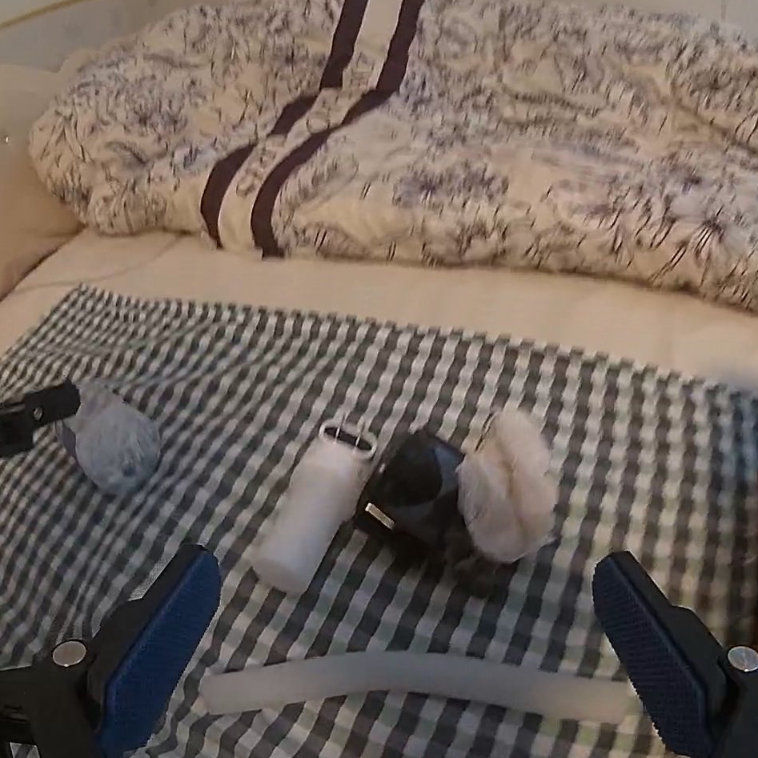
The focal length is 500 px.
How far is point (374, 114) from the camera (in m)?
0.589
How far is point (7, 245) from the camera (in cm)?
61.8
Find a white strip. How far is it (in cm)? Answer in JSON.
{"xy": [409, 682], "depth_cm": 21.3}
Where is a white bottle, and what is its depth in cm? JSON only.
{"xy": [322, 502], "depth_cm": 25.7}
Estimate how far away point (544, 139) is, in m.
0.482
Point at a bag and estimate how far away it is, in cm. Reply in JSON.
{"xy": [116, 441], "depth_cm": 30.5}
